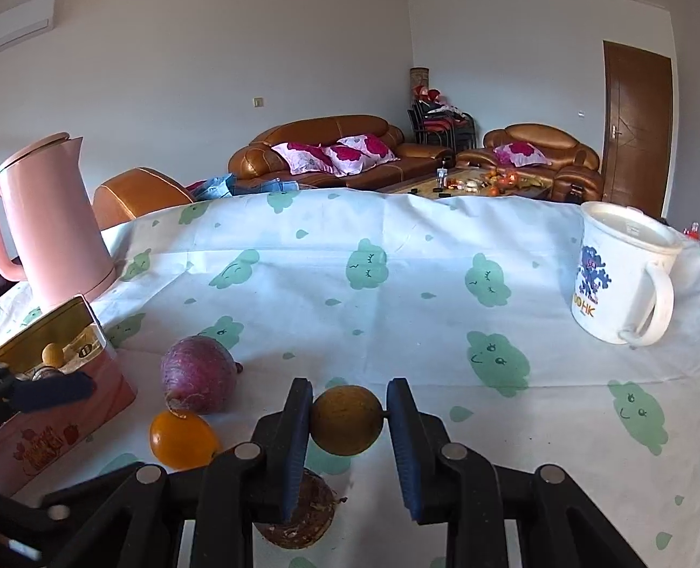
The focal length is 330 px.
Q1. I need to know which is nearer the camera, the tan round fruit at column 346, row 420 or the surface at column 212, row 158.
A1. tan round fruit at column 346, row 420

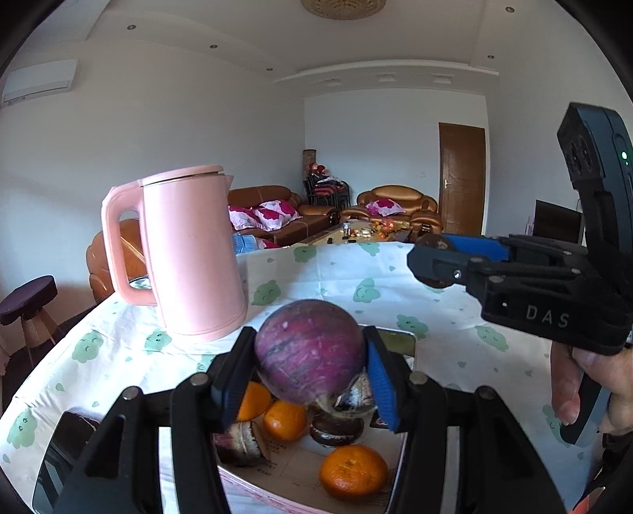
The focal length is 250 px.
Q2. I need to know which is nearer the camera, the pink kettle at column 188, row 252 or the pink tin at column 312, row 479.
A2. pink tin

